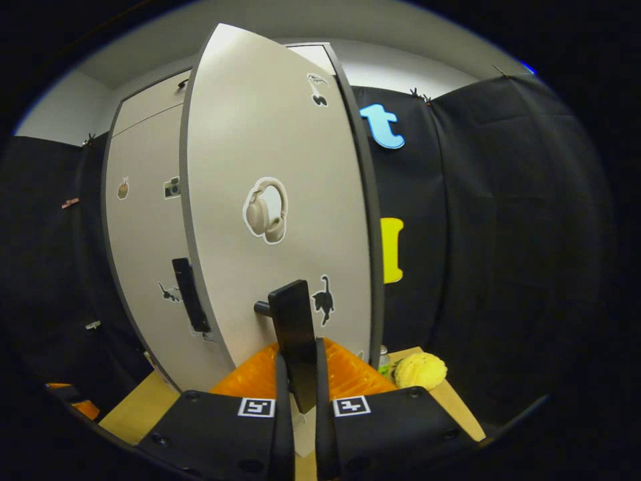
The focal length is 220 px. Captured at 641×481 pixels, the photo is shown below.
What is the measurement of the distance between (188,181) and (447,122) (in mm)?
991

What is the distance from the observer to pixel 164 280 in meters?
0.214

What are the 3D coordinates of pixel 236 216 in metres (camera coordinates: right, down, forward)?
(-0.045, -0.015, 0.108)

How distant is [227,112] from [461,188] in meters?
0.865

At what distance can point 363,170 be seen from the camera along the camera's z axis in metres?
0.211

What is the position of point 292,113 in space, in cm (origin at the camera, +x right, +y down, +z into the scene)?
(-1.9, -11.2, 13.9)

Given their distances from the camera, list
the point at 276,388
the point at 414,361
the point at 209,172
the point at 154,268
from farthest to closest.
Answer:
the point at 414,361 > the point at 154,268 > the point at 209,172 > the point at 276,388

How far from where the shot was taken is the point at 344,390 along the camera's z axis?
7.0 centimetres

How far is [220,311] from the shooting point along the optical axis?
0.099 m

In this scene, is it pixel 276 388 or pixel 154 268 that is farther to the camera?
pixel 154 268

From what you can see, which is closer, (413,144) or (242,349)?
(242,349)

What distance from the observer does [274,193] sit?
0.130m

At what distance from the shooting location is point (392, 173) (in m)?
0.665

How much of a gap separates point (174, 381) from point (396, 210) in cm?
78.5

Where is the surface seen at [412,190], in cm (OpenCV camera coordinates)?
(32.9, -19.9, 68.8)

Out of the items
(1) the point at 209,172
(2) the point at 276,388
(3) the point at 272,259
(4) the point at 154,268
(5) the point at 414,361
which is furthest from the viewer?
(5) the point at 414,361

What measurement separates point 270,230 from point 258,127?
3.07 inches

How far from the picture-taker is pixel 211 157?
3.73 inches

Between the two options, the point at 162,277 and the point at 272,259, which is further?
the point at 162,277

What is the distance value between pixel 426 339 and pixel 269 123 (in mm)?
1067

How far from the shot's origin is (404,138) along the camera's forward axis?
2.140ft

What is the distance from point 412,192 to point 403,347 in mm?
740

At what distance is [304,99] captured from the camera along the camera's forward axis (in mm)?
147
